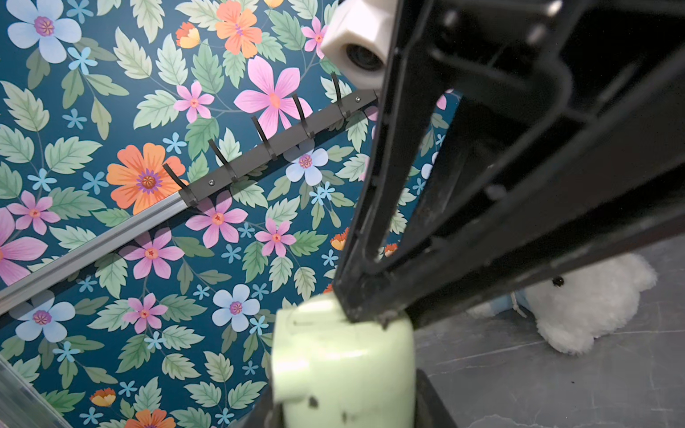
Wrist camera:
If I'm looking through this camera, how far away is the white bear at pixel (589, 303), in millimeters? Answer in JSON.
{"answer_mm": 340}
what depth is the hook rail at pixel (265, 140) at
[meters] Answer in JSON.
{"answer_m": 0.508}
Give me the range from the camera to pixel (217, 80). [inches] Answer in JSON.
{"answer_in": 20.4}
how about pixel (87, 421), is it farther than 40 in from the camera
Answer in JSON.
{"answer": false}
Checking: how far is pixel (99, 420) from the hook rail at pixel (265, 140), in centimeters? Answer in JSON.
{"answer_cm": 55.2}
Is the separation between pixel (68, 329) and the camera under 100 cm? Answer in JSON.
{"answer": true}
